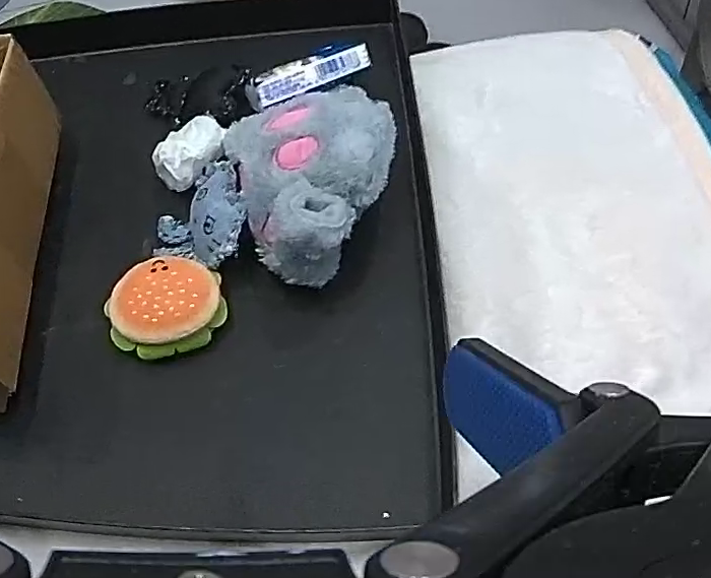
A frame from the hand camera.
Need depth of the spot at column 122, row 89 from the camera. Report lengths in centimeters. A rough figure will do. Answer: 48 cm
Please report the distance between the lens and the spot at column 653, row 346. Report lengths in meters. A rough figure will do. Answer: 0.37 m
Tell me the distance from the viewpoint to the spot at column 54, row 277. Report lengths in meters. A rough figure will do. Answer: 0.41 m
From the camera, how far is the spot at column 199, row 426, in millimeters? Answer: 362 mm
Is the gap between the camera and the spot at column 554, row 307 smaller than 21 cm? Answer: no
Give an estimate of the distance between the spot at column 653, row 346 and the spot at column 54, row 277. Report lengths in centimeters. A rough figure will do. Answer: 33 cm
